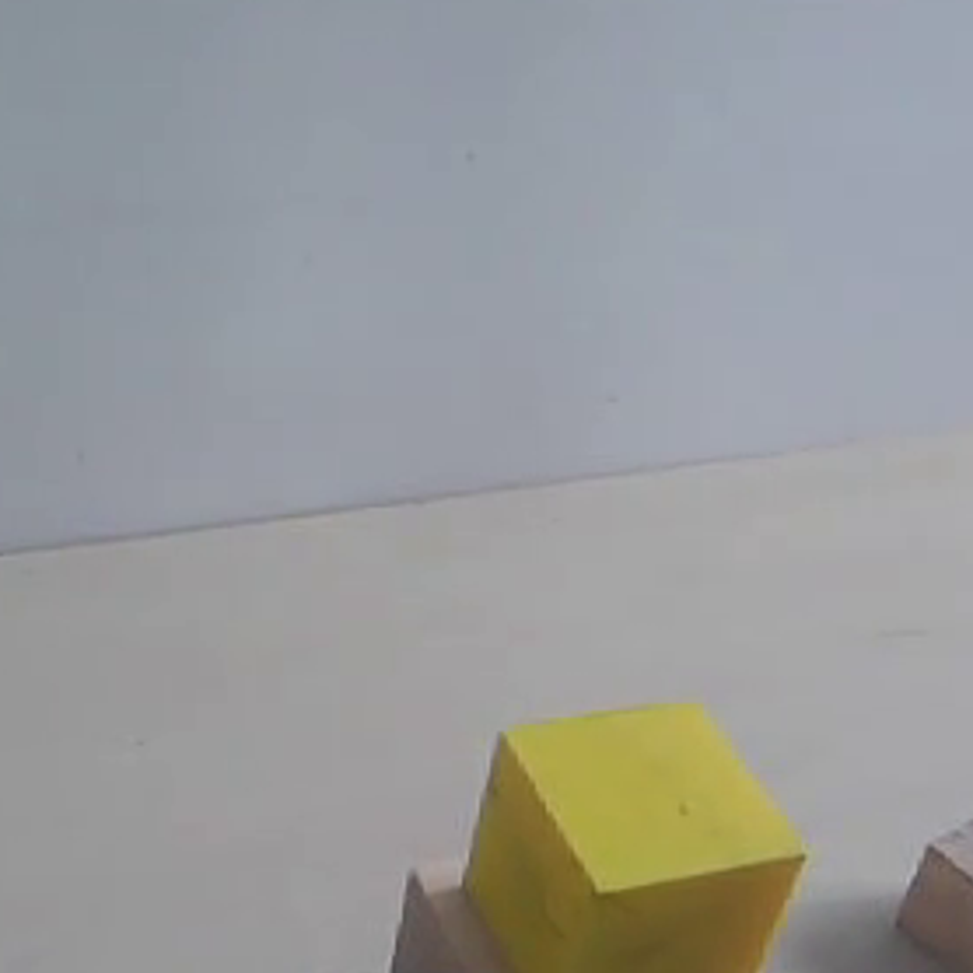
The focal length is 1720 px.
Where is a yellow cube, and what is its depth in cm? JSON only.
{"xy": [631, 869], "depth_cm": 41.7}
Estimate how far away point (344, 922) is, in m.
0.577
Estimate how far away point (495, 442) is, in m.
0.772
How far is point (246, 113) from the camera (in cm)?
62.4
